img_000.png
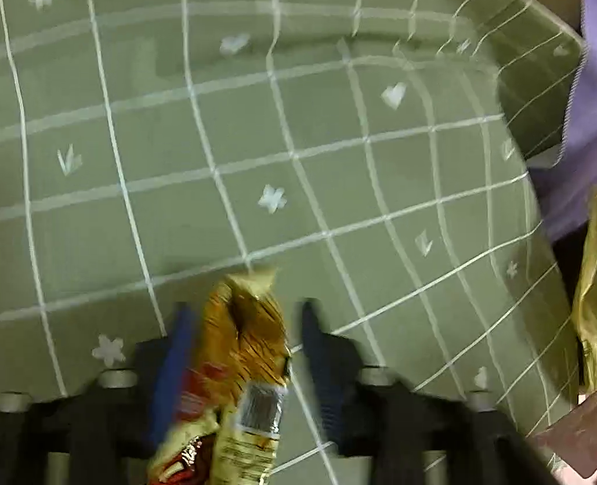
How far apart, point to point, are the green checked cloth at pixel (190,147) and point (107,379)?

My estimate is 13.3 cm.

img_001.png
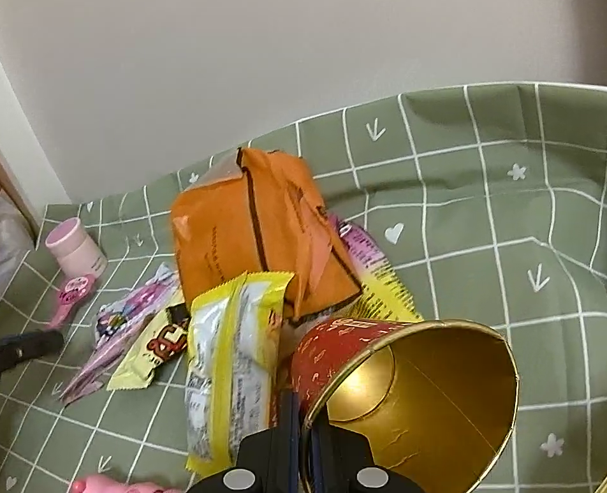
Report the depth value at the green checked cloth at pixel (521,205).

22.8 cm, roughly.

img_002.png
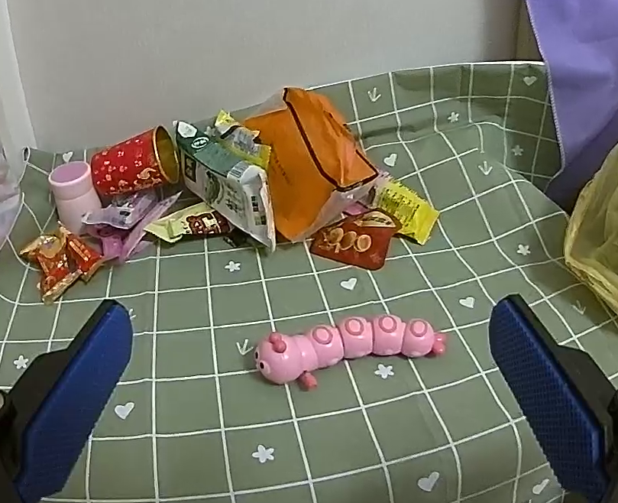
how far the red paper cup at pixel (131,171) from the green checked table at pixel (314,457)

I get 32.4 cm.

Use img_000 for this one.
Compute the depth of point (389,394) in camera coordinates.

Approximately 8.0 cm.

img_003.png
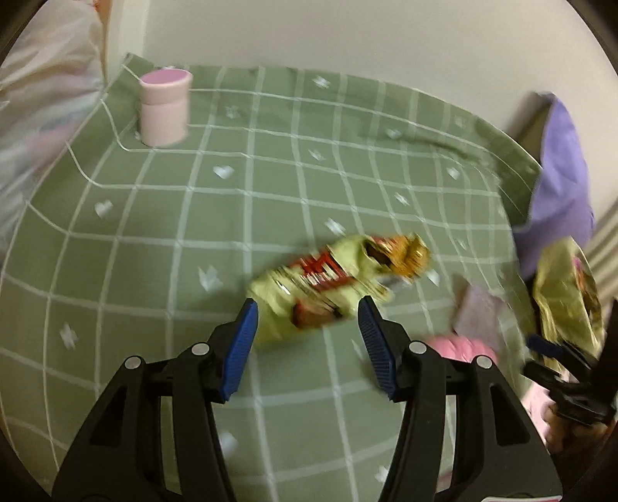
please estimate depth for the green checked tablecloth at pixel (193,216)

Somewhere near 15.2 cm.

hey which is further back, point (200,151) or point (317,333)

I'd go with point (200,151).

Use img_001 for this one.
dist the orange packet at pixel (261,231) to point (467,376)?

About 15.0 cm, straight-line.

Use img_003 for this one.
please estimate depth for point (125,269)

About 11.5 cm from the camera.

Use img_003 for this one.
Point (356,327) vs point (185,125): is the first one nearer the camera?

yes

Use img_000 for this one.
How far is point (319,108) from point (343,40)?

I'd say 4.5 cm.

